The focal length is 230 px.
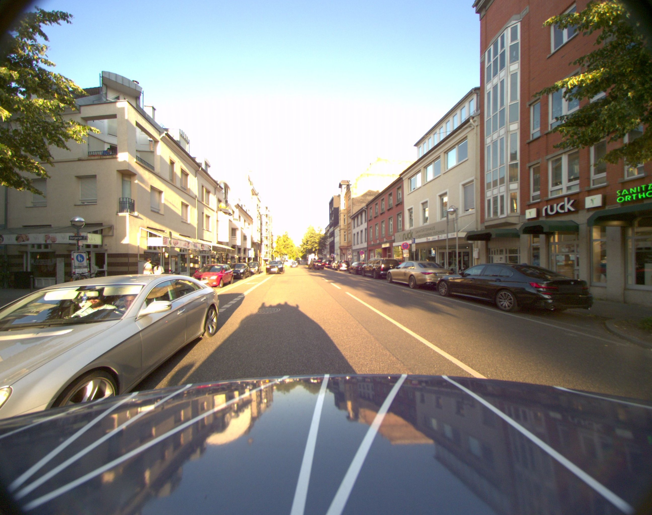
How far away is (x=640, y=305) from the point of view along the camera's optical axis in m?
7.13

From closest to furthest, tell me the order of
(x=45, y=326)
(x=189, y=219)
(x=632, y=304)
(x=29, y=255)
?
(x=45, y=326) < (x=632, y=304) < (x=29, y=255) < (x=189, y=219)

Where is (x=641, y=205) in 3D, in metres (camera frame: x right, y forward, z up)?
(9.72, 7.10, 1.70)

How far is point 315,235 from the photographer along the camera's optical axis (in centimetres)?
6824

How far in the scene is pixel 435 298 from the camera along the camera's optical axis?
385 inches

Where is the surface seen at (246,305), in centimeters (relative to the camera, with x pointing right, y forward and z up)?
(-302, 853, -171)

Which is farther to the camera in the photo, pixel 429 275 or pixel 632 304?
pixel 429 275

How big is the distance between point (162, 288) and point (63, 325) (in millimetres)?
1382

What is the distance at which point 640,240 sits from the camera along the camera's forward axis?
7.17m

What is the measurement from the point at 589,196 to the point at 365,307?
9166 mm

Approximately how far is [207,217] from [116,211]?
1209 cm

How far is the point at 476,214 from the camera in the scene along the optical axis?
529 inches

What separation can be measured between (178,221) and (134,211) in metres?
4.81

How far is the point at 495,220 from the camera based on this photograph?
11.8 meters

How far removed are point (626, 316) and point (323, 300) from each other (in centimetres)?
915

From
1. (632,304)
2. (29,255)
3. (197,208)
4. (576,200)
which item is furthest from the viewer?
(197,208)

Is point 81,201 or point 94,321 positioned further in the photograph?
point 81,201

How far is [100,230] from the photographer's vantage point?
39.8ft

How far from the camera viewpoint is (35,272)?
1467 centimetres

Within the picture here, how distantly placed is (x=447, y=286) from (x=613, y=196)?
5915mm

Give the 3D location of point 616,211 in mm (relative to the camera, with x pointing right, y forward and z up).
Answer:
(9592, 7604, 1614)

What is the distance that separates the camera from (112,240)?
1277cm

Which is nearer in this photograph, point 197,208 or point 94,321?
point 94,321
